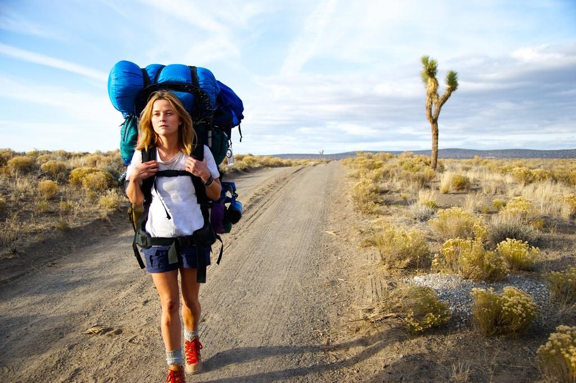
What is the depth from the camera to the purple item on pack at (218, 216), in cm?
299.4
